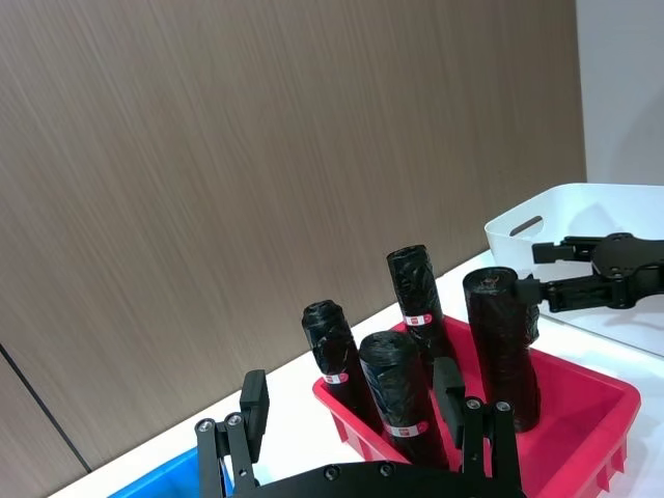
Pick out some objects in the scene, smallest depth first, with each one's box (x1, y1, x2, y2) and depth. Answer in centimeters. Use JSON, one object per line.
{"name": "red plastic basket", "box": [313, 317, 640, 498], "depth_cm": 35.4}
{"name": "white plastic basket", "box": [485, 184, 664, 356], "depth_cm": 61.2}

